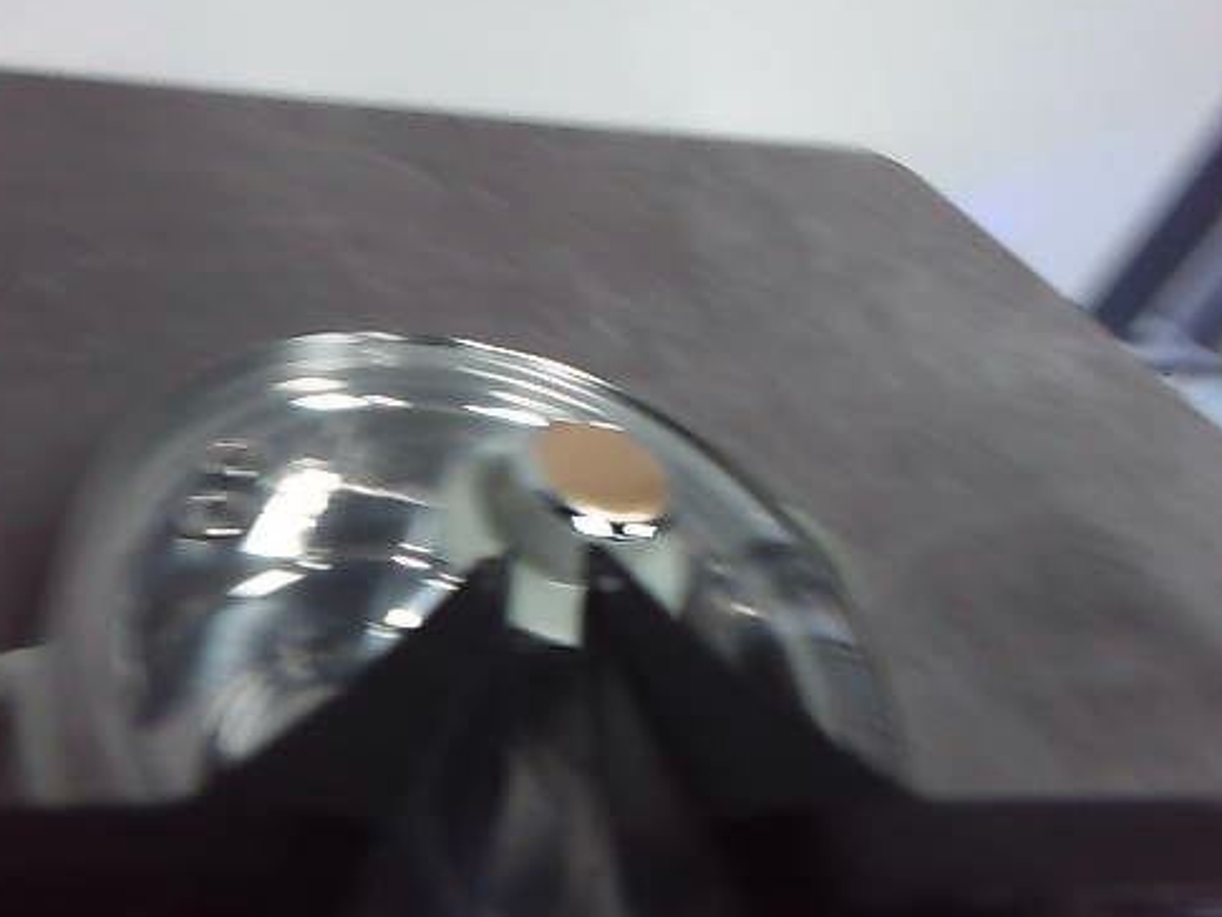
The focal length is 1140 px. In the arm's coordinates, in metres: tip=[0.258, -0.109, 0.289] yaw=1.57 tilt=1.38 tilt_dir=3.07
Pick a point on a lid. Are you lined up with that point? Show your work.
Lid: pixel (301, 532)
Where the gripper would land if lowered straight down: below the image
Gap right in the image: about -0.025 m
Gap up in the image: about 0.160 m
Image right, in the arm's axes = (cos(yaw), sin(yaw)) = (cos(1.57), sin(1.57)) = (0.001, 1.000)
Image up, in the arm's axes = (-sin(yaw), cos(yaw)) = (-1.000, 0.001)
Move = gap right * image right + gap up * image up = -0.025 * (0.001, 1.000) + 0.160 * (-1.000, 0.001) = (-0.160, -0.025) m
New position = tip + move = (0.258, -0.109) + (-0.160, -0.025) = (0.098, -0.134) m
Length of the move = sqrt((-0.160)^2 + (-0.025)^2) = 0.162 m
Lined up (within 0.02 m)? 0.162 >= 0.02, so no
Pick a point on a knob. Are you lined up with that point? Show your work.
Knob: pixel (603, 474)
Where the gripper would land if lowered straight down: below the image
Gap right in the image: about 0.040 m
Gap up in the image: about 0.124 m
Image right, in the arm's axes = (cos(yaw), sin(yaw)) = (cos(1.57), sin(1.57)) = (0.001, 1.000)
Image up, in the arm's axes = (-sin(yaw), cos(yaw)) = (-1.000, 0.001)
Move = gap right * image right + gap up * image up = 0.040 * (0.001, 1.000) + 0.124 * (-1.000, 0.001) = (-0.124, 0.040) m
New position = tip + move = (0.258, -0.109) + (-0.124, 0.040) = (0.134, -0.069) m
Length of the move = sqrt((-0.124)^2 + 0.040^2) = 0.130 m
Lined up (within 0.02 m)? 0.130 >= 0.02, so no
